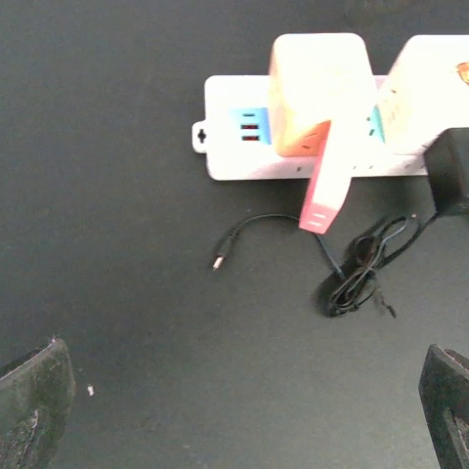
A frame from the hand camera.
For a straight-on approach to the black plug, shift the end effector 124 mm to the right and 15 mm up.
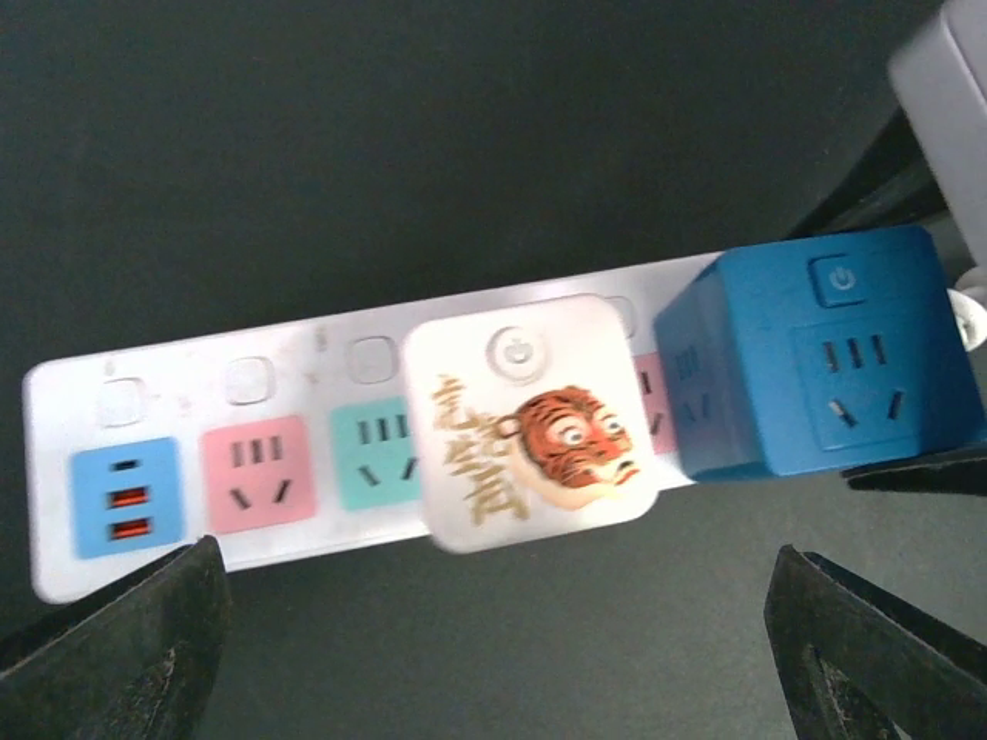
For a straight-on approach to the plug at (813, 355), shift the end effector 77 mm to the right and 11 mm up.
